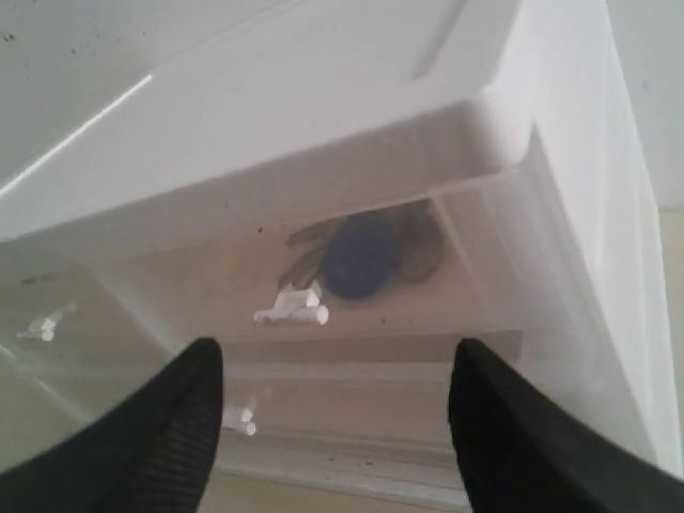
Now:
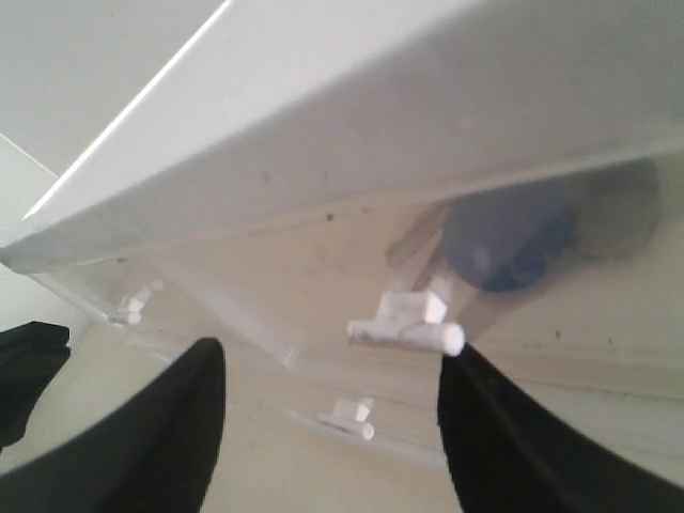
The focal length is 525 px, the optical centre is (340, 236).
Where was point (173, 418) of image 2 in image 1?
on the gripper
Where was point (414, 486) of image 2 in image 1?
[285, 500]
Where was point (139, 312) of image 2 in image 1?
[52, 331]
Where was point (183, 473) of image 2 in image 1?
on the gripper
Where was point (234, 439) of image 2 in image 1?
hidden
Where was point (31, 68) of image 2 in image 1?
out of view
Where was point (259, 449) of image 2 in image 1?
hidden
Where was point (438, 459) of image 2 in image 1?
[307, 474]
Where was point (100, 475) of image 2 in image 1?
on the gripper
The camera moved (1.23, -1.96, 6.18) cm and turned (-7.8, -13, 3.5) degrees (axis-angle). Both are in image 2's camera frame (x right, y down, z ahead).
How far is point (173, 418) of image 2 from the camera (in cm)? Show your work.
In image 1: it moves with the camera, so can't triangulate
Depth by eye ≈ 8.4 cm
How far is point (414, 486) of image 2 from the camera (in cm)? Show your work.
In image 1: (285, 500)
Lens distortion: small
With the camera's turn undone = (285, 500) rotated by (7.8, 13, -3.5) degrees = (418, 416)
Shift in y = 416 − 486 = -70 px
Pixels from centre = 416 − 236 = 180 px
Depth = (focal length × move down − pixels from centre × move ahead) / shift = (525 × (-1.96) − 180 × 6.18) / (-70) = (-1029 − 1112.4) / (-70) = -2141.4 / (-70) = 30.6 cm
